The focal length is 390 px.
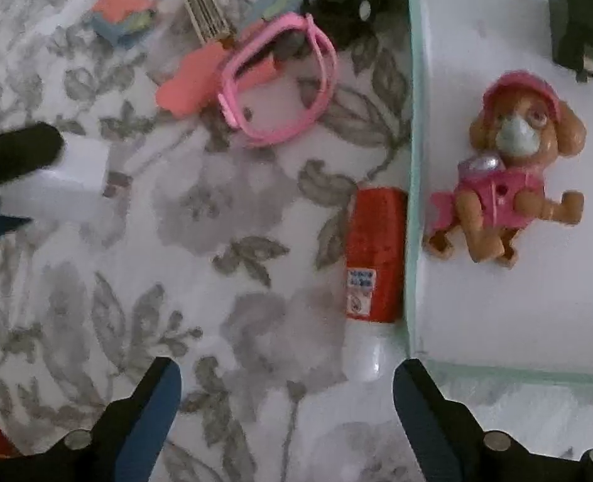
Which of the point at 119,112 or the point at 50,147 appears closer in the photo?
the point at 50,147

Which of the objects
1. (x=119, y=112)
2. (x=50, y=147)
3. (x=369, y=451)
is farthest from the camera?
(x=119, y=112)

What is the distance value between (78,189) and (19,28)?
1.312 feet

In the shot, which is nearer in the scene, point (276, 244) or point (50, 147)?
point (50, 147)

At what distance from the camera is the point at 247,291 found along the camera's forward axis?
17.4 centimetres

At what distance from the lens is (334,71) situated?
0.549 ft

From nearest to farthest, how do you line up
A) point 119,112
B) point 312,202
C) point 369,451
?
point 369,451
point 312,202
point 119,112

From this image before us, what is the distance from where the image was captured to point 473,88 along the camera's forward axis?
0.158 metres

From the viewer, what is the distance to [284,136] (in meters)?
0.178

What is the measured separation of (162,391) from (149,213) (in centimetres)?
12.6

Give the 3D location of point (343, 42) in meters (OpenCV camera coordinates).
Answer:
(0.024, -0.100, 0.176)

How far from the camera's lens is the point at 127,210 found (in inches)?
8.09

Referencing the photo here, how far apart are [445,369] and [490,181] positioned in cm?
7.5

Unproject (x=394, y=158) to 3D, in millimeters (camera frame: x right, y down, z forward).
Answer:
(44, -37, 167)

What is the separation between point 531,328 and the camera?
0.134 meters

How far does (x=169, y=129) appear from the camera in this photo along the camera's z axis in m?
0.208

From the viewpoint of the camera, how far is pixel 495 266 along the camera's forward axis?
5.62 inches

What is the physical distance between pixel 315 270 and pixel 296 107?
0.082 metres

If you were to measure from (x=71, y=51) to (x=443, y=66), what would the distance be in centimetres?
29.4

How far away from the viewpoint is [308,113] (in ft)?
0.571

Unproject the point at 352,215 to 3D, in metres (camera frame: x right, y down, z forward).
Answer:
(0.022, -0.010, 0.153)

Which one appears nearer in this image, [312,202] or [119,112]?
[312,202]

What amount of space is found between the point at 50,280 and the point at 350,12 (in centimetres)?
23.7
